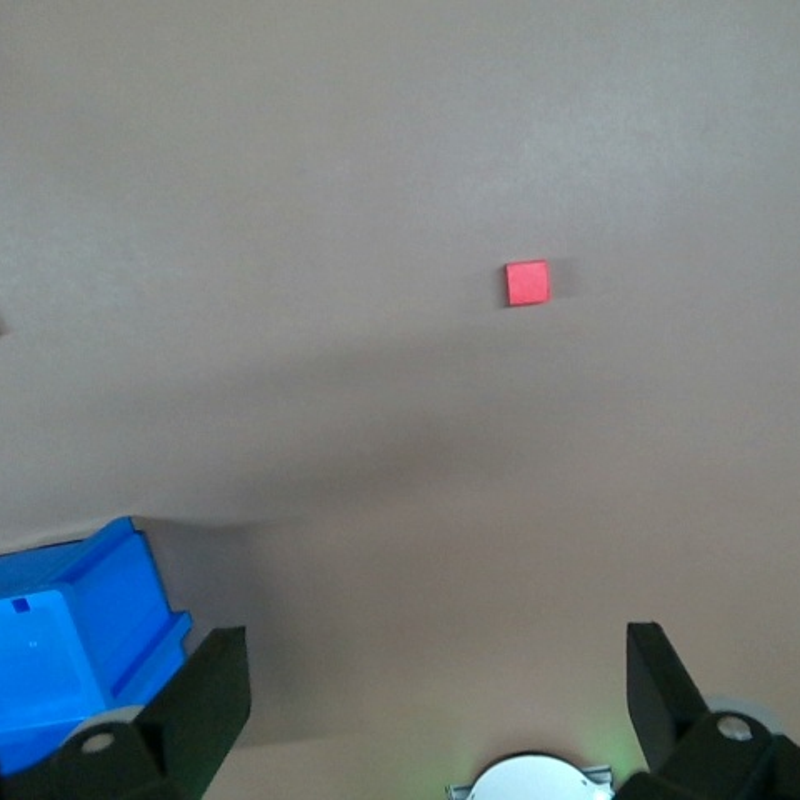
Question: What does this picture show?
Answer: A plain greyish-brown surface with a small red block on it, a blue plastic bin at the lower left, and dark gripper fingers at the bottom edge.

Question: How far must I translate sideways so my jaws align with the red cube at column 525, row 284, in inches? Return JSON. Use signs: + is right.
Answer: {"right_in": 2.1}

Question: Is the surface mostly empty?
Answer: Yes, it's mostly bare.

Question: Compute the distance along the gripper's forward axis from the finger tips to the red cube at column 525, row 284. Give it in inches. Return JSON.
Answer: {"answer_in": 16.2}

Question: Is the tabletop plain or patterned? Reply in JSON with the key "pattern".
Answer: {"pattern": "plain"}

